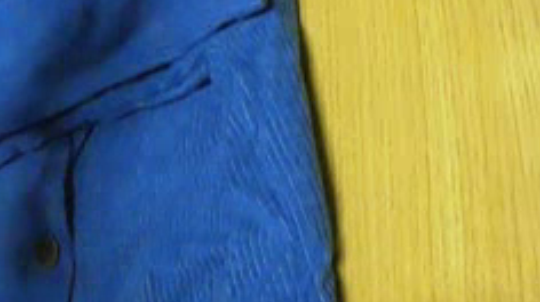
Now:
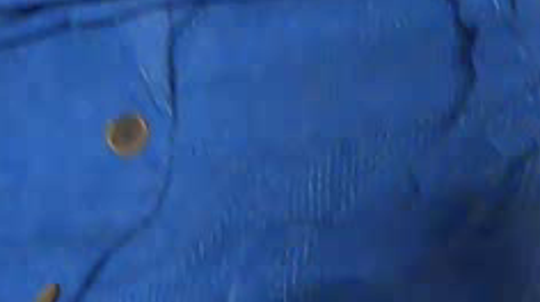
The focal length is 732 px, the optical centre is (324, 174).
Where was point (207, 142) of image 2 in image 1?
[87, 262]
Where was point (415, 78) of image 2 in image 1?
[209, 197]
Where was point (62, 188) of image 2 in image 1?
[15, 299]
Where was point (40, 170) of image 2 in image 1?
[4, 283]
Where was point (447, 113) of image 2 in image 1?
[226, 233]
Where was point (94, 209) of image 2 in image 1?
out of view
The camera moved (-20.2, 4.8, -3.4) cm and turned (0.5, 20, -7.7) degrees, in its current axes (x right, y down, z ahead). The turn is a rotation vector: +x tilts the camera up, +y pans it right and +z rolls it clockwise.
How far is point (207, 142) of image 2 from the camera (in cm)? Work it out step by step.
Match in image 1: (87, 262)
Lens distortion: too large to triangulate
Depth ≈ 34.7 cm
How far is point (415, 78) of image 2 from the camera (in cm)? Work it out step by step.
Match in image 1: (209, 197)
Lens distortion: too large to triangulate
Depth ≈ 32.2 cm
